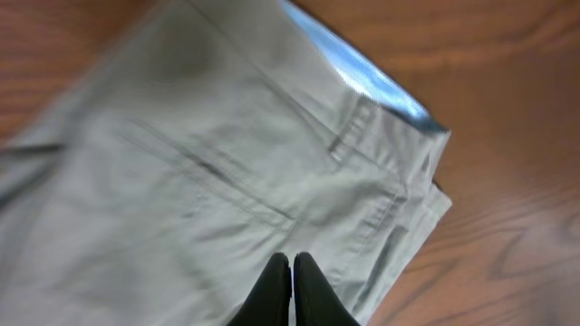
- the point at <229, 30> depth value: 204 mm
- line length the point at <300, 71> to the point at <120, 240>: 178 mm
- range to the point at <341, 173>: 243 mm
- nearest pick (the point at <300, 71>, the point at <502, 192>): the point at <300, 71>
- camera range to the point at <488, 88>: 267 mm
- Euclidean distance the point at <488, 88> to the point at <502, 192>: 105 mm
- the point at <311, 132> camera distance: 231 mm
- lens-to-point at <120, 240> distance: 208 mm
